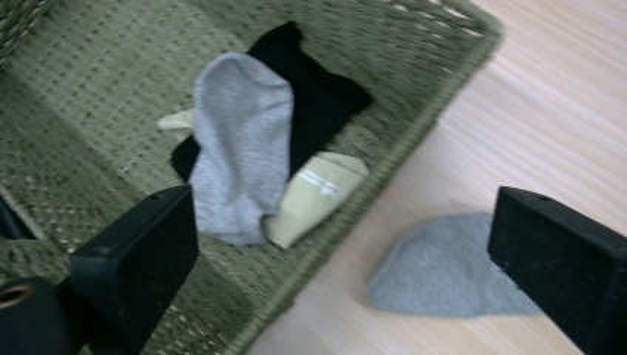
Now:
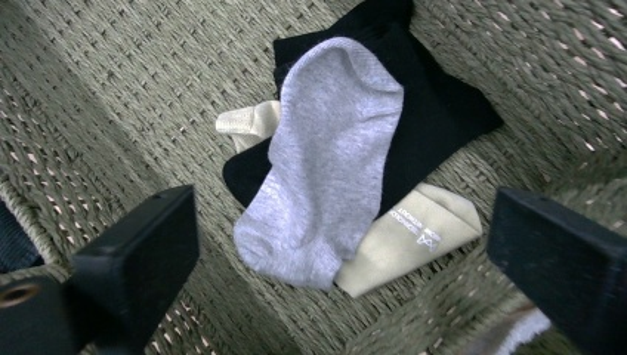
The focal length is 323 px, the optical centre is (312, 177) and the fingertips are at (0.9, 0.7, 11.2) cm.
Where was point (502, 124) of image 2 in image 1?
[374, 102]
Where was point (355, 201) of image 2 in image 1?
[268, 166]
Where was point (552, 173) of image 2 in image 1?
[417, 131]
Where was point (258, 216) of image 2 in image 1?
[197, 187]
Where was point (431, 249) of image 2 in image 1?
[333, 197]
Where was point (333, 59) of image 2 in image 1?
[231, 68]
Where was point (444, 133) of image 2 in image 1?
[331, 113]
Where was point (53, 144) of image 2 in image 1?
[45, 172]
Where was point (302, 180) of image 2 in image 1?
[220, 149]
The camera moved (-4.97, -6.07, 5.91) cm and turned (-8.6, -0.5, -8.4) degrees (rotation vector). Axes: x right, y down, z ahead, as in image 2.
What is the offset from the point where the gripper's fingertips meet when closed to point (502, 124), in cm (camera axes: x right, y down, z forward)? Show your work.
In image 1: (374, 102)
Lens distortion: small
With the camera's turn undone = (374, 102) rotated by (8.6, 0.5, 8.4) degrees = (394, 59)
Disparity in x = 394 - 502 = -108 px
Pixels from centre = 394 - 312 = 82 px
Depth = (focal length * move right - pixels from centre * move ahead) / disparity = (323 * (-4.97) - 82 * 5.91) / (-108) = (-1605.31 - 484.62) / (-108) = -2089.93 / (-108) = 19.4 cm
Right of the camera = (x - centre x) * depth / focal length = (502 - 312) * 19.4 / 323 = 11.4 cm
Down from the camera = (y - centre y) * depth / focal length = (124 - 177) * 19.4 / 323 = -3.2 cm
Offset = (right, down, depth) - fingertips = (11.4, -3.2, 19.4) - (0.9, 0.7, 11.2) = (10.5, -3.9, 8.2) cm
Between the fingers? no
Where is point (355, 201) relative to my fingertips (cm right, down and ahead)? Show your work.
In image 1: (268, 166)
Lens distortion: small
With the camera's turn undone = (268, 166) rotated by (8.6, 0.5, 8.4) degrees = (276, 111)
Disparity in y = 111 - 201 = -90 px
Pixels from centre = 111 - 177 = -66 px
Depth = (focal length * move down - pixels from centre * move ahead) / disparity = (323 * (-6.07) - (-66) * 5.91) / (-90) = (-1960.61 - (-390.06)) / (-90) = -1570.55 / (-90) = 17.5 cm
Right of the camera = (x - centre x) * depth / focal length = (355 - 312) * 17.5 / 323 = 2.3 cm
Down from the camera = (y - centre y) * depth / focal length = (201 - 177) * 17.5 / 323 = 1.3 cm
Offset = (right, down, depth) - fingertips = (2.3, 1.3, 17.5) - (0.9, 0.7, 11.2) = (1.4, 0.6, 6.3) cm
Between the fingers? no
